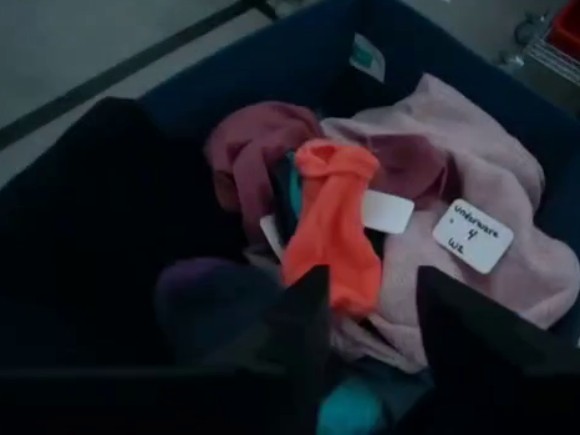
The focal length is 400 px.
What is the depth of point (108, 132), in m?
0.238
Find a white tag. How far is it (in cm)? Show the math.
Position in the image: (472, 234)
Endpoints: (445, 215), (500, 255)
Apparent size = √((500 − 445)² + (255 − 215)²) = 68 px
Physical size ≈ 4.4 cm
Distance from the camera = focal length × physical size ÷ apparent size = 400 × 4.4 ÷ 68 = 25.9 cm
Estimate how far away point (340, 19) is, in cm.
36.5
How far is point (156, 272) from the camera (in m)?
0.251
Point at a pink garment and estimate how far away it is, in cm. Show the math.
Position in the image: (269, 127)
Endpoints: (225, 208), (284, 103)
Apparent size = √((284 − 225)² + (208 − 103)²) = 120 px
Physical size ≈ 9.0 cm
Distance from the camera = focal length × physical size ÷ apparent size = 400 × 9.0 ÷ 120 = 30.0 cm
